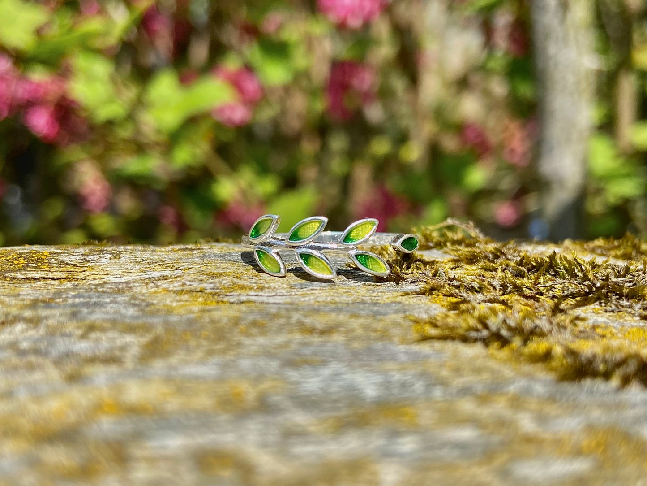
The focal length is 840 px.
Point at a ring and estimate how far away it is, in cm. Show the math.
Location: (321, 243)
Edge pixels: (241, 241), (417, 247)
Size in the image = √((417 − 241)² + (247 − 241)²) = 176 px
Real size ≈ 2.0 cm
Distance = focal length × real size ÷ size in the image = 840 × 2.0 ÷ 176 = 9.5 cm
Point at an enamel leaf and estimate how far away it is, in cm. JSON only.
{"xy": [306, 230], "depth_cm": 9.9}
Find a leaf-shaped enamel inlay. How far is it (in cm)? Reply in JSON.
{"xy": [315, 263], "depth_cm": 9.5}
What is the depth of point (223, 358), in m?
0.072
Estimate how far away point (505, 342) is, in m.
0.075
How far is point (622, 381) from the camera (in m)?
0.070
